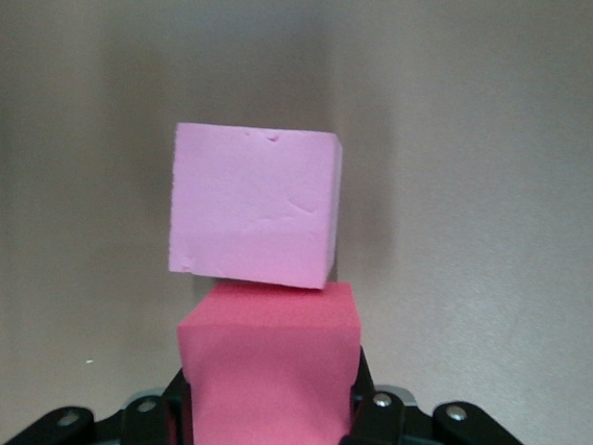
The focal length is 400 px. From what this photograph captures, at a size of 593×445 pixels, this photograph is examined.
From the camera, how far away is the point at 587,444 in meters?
0.20

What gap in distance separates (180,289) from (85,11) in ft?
0.55

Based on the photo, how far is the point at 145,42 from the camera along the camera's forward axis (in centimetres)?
22.5

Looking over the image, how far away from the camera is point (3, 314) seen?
256 mm

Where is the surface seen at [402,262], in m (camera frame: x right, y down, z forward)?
(0.055, 0.020, 0.208)

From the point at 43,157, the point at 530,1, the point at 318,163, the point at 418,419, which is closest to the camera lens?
the point at 418,419

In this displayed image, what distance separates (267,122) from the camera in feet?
0.71

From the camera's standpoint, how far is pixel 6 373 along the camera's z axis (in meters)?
0.26

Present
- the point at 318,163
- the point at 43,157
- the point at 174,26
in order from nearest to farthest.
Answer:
the point at 318,163
the point at 174,26
the point at 43,157

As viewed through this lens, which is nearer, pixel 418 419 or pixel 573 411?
pixel 418 419

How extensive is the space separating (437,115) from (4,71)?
9.96 inches

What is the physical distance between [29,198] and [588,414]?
12.95 inches

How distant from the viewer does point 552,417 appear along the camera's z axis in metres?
0.20

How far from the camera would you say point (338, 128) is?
20.8cm

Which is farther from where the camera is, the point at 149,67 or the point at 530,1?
the point at 149,67

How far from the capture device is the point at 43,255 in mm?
247

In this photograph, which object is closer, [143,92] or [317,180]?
[317,180]

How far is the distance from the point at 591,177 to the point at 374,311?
0.12 m

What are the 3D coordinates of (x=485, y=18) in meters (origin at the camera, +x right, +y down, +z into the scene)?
(0.092, -0.099, 0.190)

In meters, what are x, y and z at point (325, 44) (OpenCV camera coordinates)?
(0.015, -0.092, 0.206)

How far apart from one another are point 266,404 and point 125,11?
8.67 inches

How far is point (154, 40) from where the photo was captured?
0.734 ft

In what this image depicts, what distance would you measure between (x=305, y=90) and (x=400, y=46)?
0.171 ft
